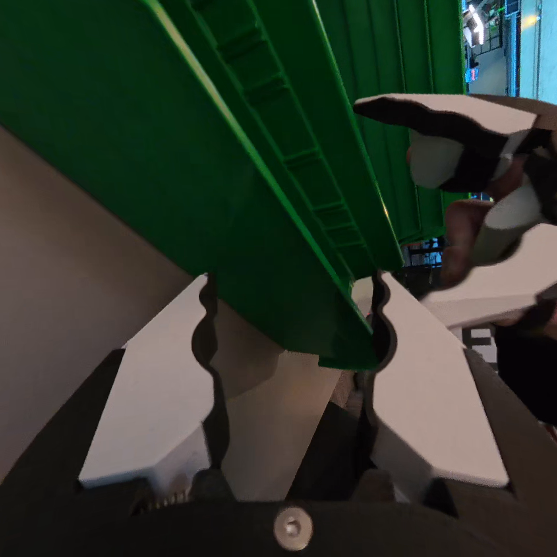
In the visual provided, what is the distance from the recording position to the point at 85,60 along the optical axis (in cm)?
10.0

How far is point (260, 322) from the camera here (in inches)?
9.50

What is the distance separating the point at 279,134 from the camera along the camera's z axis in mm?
213

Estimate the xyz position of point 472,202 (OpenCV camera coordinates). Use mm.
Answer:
(133, -50, 218)

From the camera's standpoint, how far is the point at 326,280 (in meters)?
0.151

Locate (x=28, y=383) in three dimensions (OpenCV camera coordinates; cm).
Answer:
(-10.2, 4.4, 13.4)

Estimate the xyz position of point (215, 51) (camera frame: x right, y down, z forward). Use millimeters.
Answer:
(-32, -118, 182)

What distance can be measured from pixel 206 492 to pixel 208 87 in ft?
0.327

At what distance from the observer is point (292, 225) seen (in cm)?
12.8

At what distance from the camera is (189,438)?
64mm

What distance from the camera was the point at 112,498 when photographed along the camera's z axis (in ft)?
0.180

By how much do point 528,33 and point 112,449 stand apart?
7267mm

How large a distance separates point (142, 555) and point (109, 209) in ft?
0.511

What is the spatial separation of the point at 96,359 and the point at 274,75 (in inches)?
6.89

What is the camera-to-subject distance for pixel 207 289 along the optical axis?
0.121 meters

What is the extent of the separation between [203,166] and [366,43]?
33.2cm

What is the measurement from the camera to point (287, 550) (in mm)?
44
